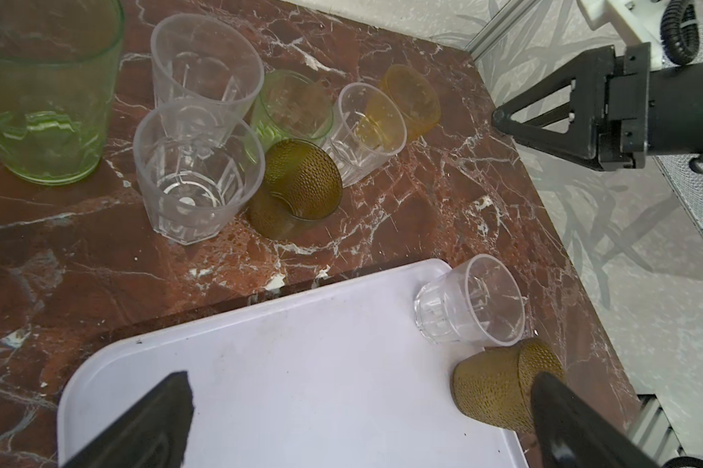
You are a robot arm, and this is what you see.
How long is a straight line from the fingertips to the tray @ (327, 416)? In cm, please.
about 23.6 cm
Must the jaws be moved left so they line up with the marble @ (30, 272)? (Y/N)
Y
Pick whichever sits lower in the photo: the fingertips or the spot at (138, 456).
the spot at (138, 456)
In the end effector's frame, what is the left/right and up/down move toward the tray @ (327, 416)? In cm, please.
left by 3.0 cm; down by 20.0 cm
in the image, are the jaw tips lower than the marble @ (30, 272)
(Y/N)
Y
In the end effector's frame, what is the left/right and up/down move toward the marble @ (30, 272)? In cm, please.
left by 22.7 cm; down by 5.7 cm
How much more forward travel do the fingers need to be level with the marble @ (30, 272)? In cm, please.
about 12.8 cm
